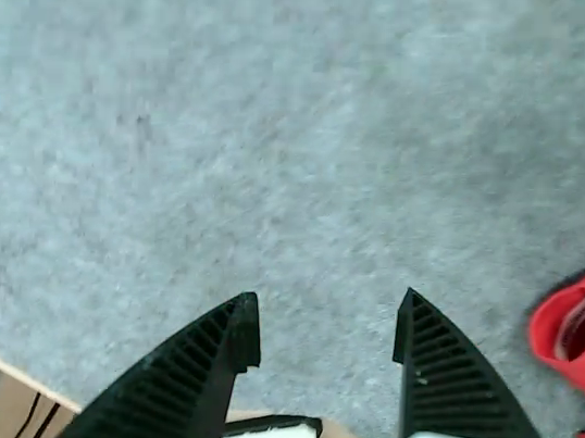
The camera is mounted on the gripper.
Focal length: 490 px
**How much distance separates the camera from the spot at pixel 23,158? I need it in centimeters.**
18.4 cm

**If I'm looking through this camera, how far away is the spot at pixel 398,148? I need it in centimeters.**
19.1 cm

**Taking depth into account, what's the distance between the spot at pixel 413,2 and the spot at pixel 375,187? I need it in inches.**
2.7 in

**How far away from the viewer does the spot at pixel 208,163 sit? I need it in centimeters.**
19.0 cm

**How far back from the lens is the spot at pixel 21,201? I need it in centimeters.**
19.3 cm

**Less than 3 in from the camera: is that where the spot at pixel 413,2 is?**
No

